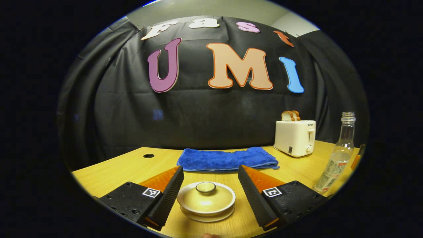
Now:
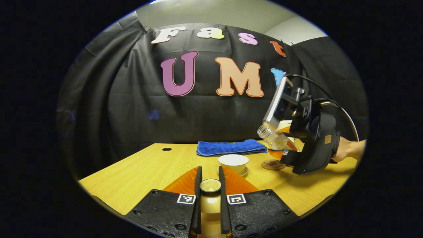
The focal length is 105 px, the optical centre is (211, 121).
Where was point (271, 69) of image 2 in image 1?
[280, 58]
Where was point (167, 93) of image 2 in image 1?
[153, 89]
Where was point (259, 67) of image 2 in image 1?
[264, 54]
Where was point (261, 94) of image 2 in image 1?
[270, 86]
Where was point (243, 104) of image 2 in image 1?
[246, 99]
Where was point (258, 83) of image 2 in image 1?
[265, 72]
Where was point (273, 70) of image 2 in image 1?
[282, 59]
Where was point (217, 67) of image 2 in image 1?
[210, 55]
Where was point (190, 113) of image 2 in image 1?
[177, 113]
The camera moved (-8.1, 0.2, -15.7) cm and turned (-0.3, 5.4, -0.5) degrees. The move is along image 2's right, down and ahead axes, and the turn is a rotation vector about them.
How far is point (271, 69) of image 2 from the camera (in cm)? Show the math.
Match in image 1: (280, 58)
Lens distortion: too large to triangulate
Depth by eye ≈ 64.8 cm
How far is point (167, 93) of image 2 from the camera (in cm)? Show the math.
Match in image 1: (153, 89)
Lens distortion: too large to triangulate
Depth by eye ≈ 61.1 cm
